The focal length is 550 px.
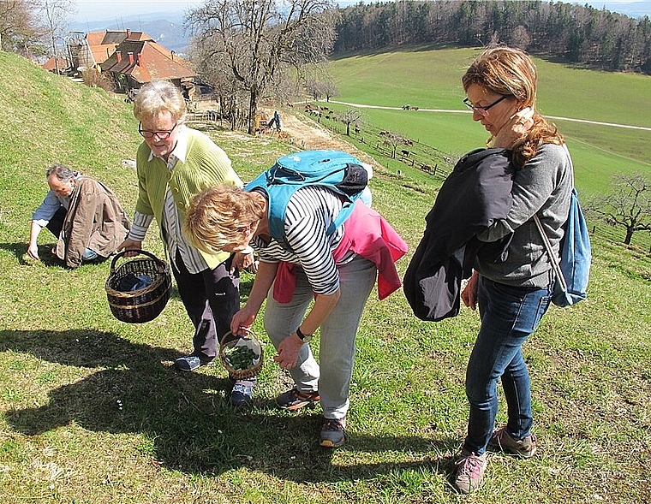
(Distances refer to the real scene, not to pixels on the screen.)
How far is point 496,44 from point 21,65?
14961 millimetres

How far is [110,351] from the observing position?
171 inches

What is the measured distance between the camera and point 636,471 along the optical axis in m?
3.33

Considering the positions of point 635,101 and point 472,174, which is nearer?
point 472,174

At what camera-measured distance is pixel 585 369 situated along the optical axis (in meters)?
4.51

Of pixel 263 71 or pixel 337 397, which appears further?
pixel 263 71

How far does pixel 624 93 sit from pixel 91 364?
84.1m

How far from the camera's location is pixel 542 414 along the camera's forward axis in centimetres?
386

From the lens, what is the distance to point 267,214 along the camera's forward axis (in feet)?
8.34

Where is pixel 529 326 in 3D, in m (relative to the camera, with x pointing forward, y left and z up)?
(2.63, -0.98, -0.36)

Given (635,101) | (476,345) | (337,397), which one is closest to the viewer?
(476,345)

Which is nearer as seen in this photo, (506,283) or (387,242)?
(506,283)

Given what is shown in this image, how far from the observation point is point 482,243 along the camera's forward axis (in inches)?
97.2

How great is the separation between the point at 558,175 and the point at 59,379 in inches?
139

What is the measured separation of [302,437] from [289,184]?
175 cm

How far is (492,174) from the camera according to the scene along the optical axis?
2.22 meters

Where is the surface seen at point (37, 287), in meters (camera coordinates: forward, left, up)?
(5.45, 2.85, -0.36)

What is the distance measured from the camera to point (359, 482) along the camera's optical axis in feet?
10.5

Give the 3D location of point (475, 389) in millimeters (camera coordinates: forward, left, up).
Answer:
(2850, -779, -714)

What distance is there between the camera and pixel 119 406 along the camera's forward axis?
3668 mm

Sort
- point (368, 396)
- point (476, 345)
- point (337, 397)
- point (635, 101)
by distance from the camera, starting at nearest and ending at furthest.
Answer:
point (476, 345)
point (337, 397)
point (368, 396)
point (635, 101)

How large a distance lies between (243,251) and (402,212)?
9.34m

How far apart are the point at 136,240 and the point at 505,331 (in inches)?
104
